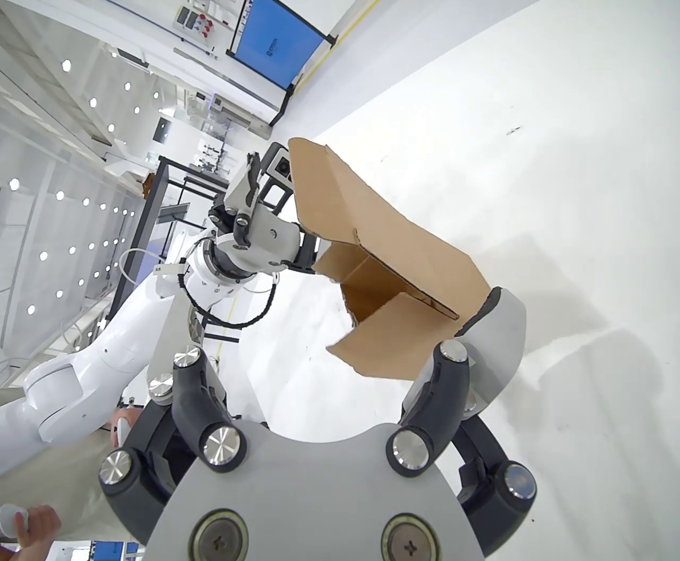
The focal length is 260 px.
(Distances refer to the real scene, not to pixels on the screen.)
The distance of pixel (516, 135) from pixel (471, 462) is about 10 in.
From the lens, pixel (516, 135) is about 8 in away.
The camera's distance to pixel (244, 15) comes out to 103 in.
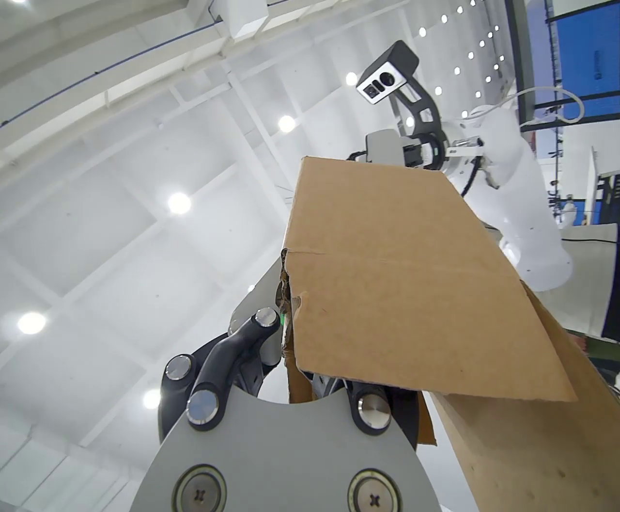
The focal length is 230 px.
The distance of pixel (142, 347) from pixel (413, 146) is about 192 in.
From the lens, pixel (226, 241) is about 154 in away.
The camera's distance to pixel (413, 146) comes out to 10 in.
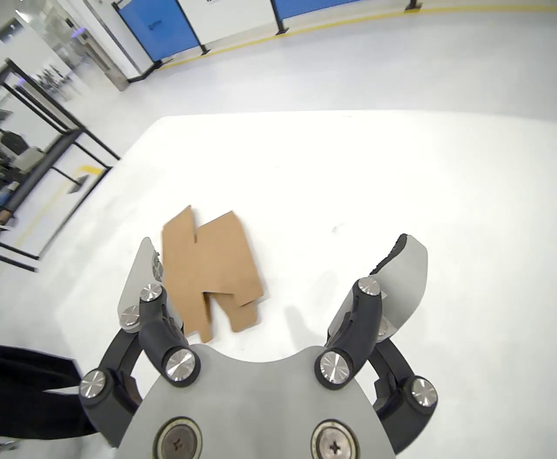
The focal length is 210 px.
The distance of pixel (262, 53) from pixel (157, 61) is about 79 in.
From the lens, pixel (113, 114) is about 115 in away.
The camera's distance to pixel (262, 53) comes out to 93 in.
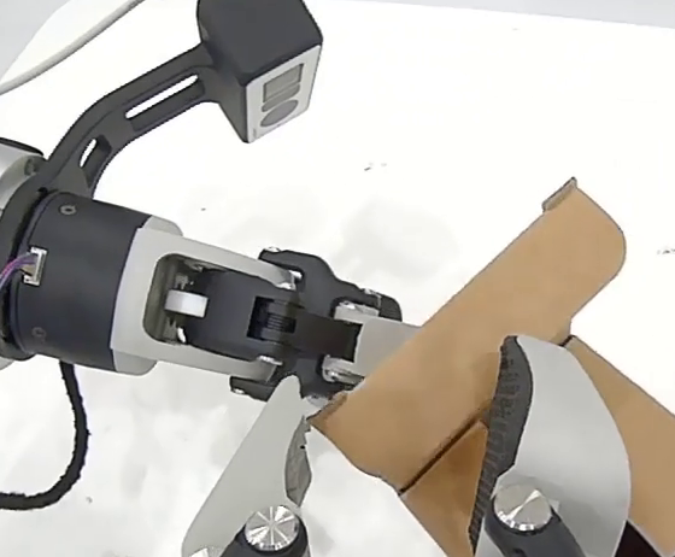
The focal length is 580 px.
The distance of pixel (362, 142) from pixel (514, 512) is about 13 in.
From the lens, pixel (362, 142) is about 15 in away.
The camera's distance to pixel (567, 70) comes out to 14 in.
